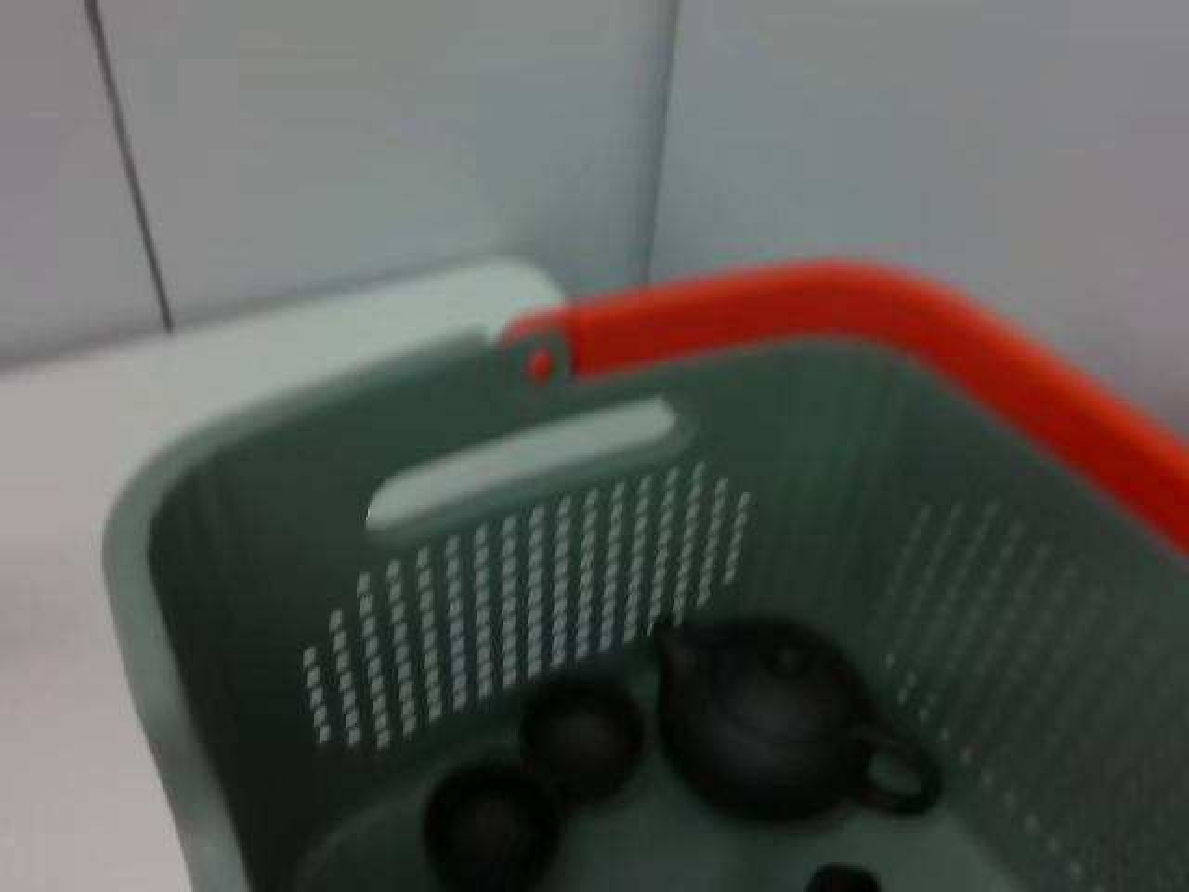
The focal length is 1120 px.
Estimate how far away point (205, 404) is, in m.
0.585
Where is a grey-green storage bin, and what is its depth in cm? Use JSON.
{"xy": [348, 575], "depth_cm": 34.5}
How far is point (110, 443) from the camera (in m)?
0.558
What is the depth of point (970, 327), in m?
0.342
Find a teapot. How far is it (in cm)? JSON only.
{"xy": [773, 733], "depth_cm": 39.6}
